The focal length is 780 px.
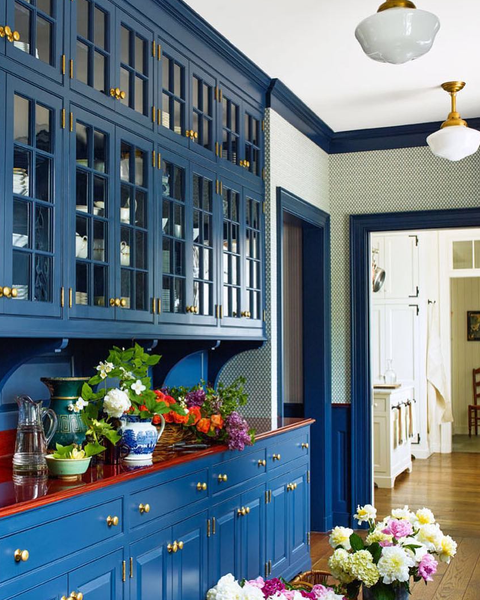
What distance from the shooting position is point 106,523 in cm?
258

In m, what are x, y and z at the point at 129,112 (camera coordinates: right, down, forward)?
(-0.46, -0.78, 3.24)

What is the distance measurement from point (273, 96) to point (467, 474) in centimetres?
484

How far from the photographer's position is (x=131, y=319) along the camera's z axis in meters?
3.17

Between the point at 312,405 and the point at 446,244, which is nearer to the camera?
the point at 312,405

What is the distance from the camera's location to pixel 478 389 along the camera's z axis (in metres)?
11.3

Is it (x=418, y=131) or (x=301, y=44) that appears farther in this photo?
(x=418, y=131)

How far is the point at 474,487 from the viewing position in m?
7.32

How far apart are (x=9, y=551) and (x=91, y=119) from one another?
1618 mm

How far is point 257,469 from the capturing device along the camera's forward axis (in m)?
3.92

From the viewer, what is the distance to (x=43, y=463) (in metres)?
2.56

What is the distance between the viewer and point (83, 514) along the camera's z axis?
2455 mm

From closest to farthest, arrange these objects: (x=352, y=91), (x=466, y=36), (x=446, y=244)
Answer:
(x=466, y=36) < (x=352, y=91) < (x=446, y=244)

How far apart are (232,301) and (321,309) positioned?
1789 mm

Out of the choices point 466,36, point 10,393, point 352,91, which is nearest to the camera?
point 10,393

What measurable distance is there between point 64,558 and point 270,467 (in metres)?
1.88

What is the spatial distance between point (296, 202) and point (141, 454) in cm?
274

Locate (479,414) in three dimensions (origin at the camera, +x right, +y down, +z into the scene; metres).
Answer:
(3.46, 1.65, 11.21)

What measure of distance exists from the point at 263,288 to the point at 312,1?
1.70m

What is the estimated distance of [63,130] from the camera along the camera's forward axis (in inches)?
110

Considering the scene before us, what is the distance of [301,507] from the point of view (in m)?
4.57

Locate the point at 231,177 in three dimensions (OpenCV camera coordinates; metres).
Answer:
(-0.05, -0.67, 4.27)

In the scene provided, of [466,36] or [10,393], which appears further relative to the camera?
[466,36]
